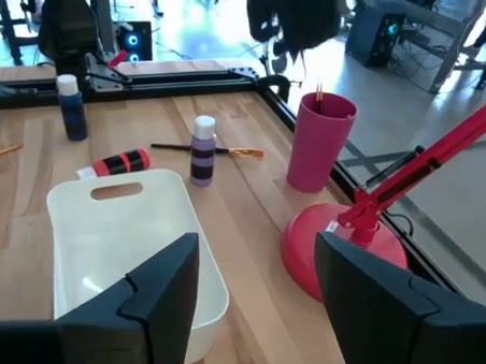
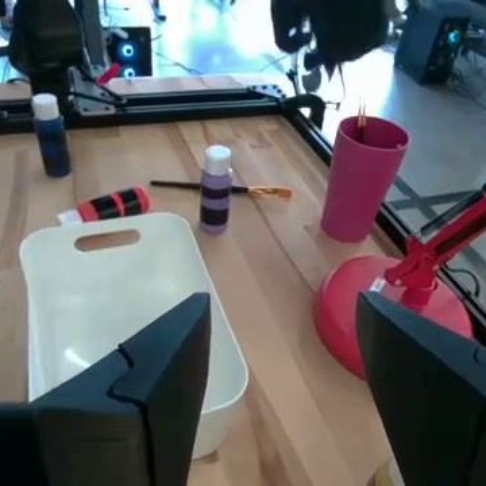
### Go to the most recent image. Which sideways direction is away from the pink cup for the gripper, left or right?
left

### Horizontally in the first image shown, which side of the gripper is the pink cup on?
right

